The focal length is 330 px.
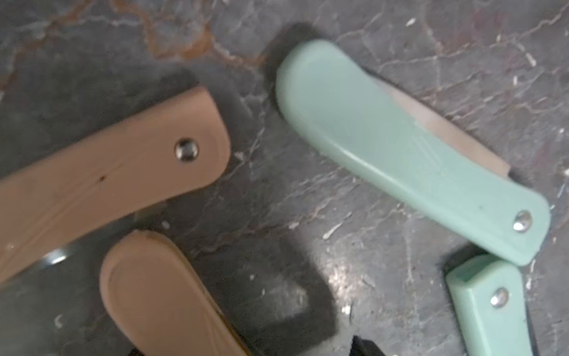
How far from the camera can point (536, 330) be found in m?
0.130

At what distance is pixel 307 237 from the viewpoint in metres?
0.097

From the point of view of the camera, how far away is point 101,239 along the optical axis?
0.268 feet

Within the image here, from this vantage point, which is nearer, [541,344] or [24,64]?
[24,64]

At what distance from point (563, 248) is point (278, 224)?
105 mm

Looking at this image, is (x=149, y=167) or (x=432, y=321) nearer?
(x=149, y=167)

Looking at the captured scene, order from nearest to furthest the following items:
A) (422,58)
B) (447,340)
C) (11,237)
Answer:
(11,237) < (422,58) < (447,340)

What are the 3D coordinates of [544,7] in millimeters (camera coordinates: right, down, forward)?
(76, -47, 105)

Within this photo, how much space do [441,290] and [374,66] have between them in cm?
7.3

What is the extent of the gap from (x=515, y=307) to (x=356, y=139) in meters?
0.078

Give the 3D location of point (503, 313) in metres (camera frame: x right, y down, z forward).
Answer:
(0.070, 0.041, 0.112)

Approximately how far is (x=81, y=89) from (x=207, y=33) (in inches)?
1.32

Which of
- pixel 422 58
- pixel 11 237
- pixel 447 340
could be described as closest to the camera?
pixel 11 237

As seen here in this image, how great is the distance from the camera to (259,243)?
0.094 m

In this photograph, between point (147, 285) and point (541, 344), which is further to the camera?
point (541, 344)

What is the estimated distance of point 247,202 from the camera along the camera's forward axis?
9.1 cm

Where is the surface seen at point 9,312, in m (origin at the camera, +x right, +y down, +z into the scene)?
(-0.073, 0.033, 0.078)

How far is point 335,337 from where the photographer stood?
106 mm

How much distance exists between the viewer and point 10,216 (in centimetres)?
6.8

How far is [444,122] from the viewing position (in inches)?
3.87

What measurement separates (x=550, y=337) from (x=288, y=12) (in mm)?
146

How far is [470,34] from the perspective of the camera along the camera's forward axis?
10.0 centimetres
